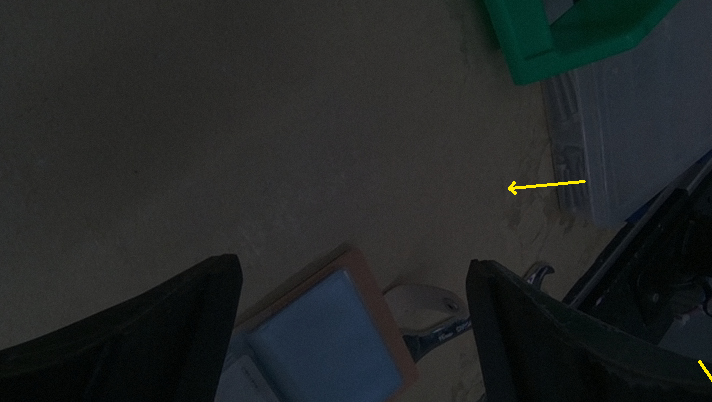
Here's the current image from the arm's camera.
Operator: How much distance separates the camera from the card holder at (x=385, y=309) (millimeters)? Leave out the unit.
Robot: 282
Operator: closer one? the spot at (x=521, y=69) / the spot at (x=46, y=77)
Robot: spot at (x=46, y=77)
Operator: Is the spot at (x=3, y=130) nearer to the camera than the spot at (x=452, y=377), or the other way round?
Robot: spot at (x=3, y=130)
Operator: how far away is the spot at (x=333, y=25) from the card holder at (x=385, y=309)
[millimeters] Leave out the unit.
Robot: 163
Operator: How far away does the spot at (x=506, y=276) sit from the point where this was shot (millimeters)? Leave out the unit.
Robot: 118
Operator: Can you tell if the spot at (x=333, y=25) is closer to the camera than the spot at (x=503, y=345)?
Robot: No.
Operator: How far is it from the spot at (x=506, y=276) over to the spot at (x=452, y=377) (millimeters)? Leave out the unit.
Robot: 248
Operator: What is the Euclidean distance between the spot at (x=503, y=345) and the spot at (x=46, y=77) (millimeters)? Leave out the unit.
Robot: 190
